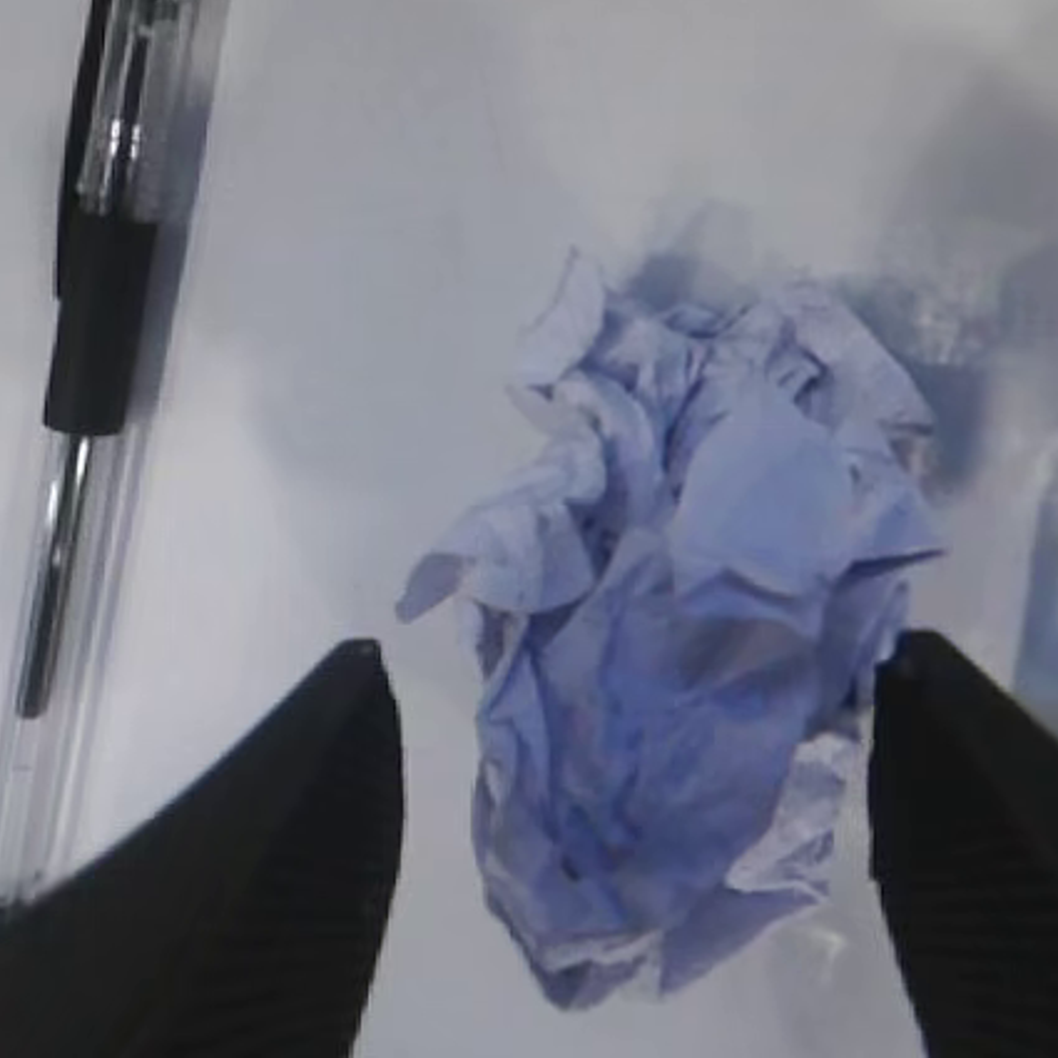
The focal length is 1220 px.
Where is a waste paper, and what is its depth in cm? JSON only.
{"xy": [695, 611], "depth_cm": 12.4}
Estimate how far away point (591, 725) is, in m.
0.13
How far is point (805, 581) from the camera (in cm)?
12.0
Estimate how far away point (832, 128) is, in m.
0.16
